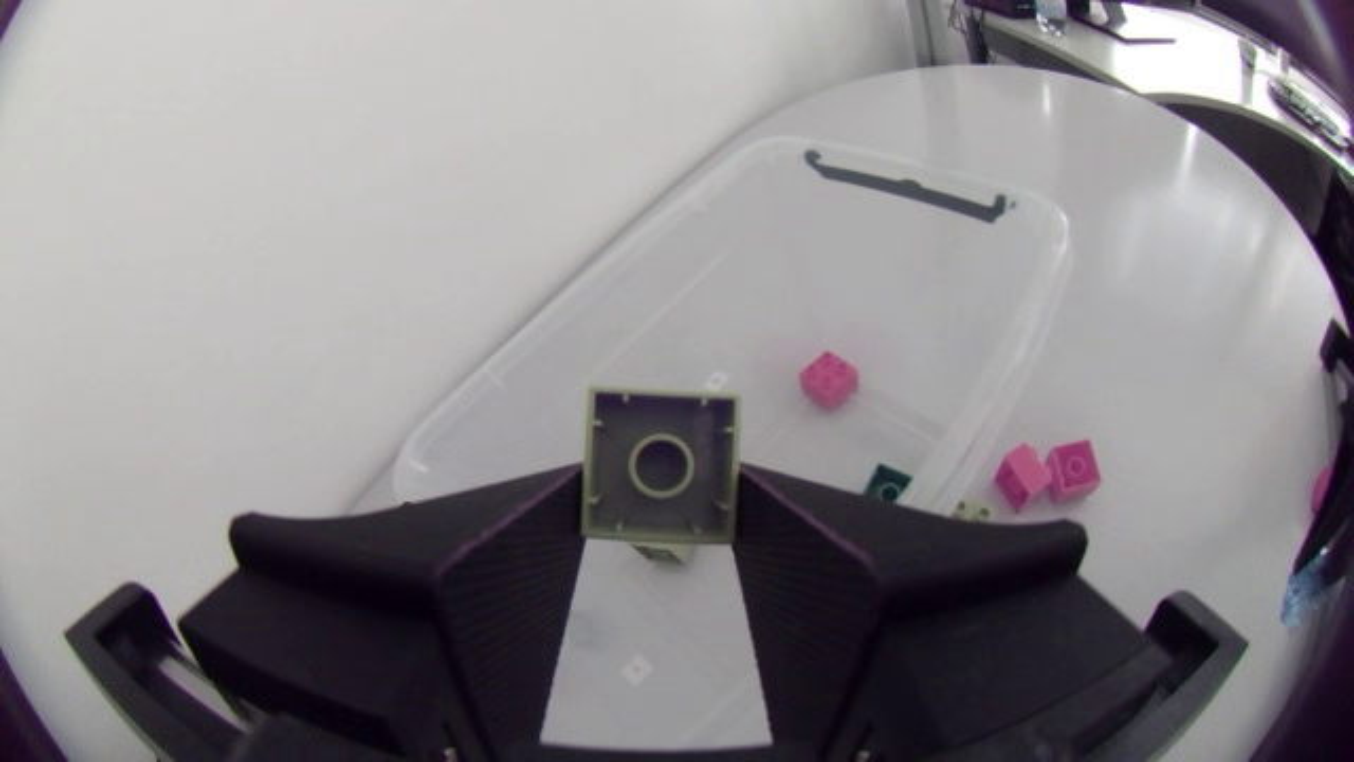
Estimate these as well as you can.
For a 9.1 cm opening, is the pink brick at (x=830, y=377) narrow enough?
yes
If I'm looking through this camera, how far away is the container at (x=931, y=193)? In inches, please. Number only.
8.1
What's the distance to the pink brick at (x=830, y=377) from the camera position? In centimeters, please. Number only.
32.5
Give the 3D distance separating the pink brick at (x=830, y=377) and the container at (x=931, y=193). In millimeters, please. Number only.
157
